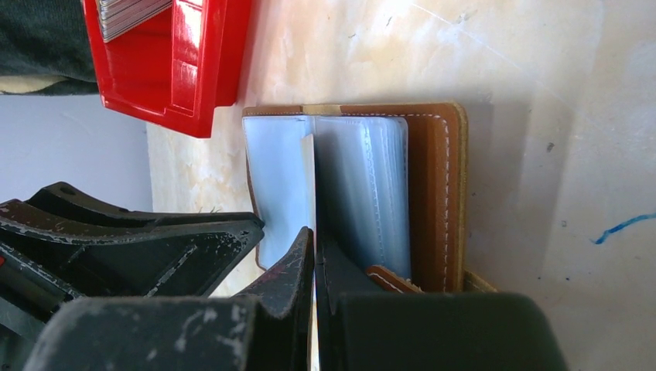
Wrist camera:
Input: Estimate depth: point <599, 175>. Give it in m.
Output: 0.070 m.
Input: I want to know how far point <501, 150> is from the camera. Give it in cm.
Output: I'd estimate 8.6 cm.
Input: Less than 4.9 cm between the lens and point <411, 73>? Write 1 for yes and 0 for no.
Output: 0
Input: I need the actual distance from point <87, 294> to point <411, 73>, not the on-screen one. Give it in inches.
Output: About 7.0 in, straight-line.
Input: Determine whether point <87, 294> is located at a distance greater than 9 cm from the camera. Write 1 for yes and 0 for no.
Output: 1
